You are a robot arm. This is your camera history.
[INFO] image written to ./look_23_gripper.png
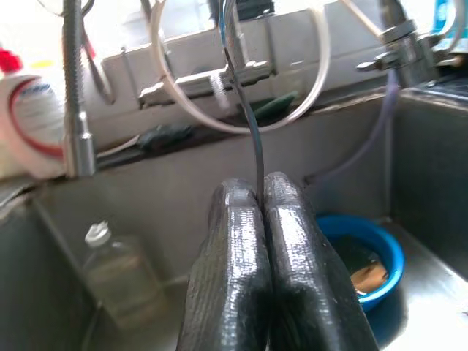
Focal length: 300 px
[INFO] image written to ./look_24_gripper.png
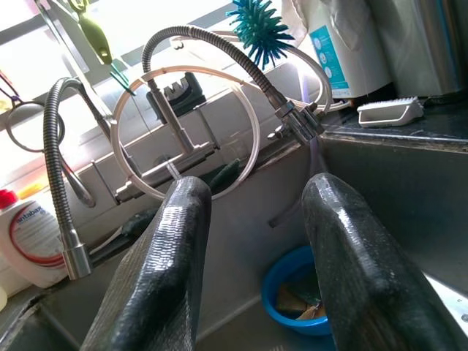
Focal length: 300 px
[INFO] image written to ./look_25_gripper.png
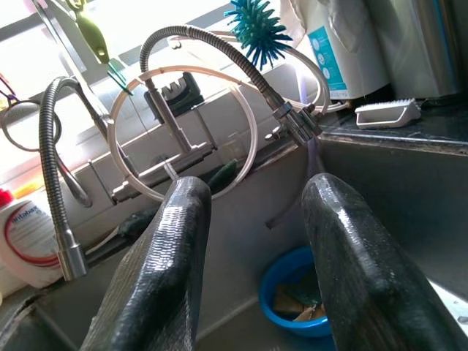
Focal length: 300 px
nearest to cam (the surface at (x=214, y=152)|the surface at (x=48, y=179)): The surface at (x=48, y=179)
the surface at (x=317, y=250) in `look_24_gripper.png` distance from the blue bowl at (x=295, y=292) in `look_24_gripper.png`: 427 mm
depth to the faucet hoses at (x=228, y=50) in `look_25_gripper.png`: 334 mm
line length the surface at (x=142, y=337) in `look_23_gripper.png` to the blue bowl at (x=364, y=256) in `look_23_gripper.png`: 332 mm
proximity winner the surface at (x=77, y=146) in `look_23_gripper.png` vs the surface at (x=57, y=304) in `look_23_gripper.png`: The surface at (x=77, y=146) in `look_23_gripper.png`
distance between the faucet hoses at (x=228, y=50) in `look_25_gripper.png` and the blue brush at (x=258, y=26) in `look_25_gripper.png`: 46 mm
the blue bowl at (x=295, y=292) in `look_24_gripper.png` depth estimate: 473 mm
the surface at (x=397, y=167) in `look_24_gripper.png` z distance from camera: 347 mm
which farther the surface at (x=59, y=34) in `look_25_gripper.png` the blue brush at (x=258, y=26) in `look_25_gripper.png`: The surface at (x=59, y=34) in `look_25_gripper.png`
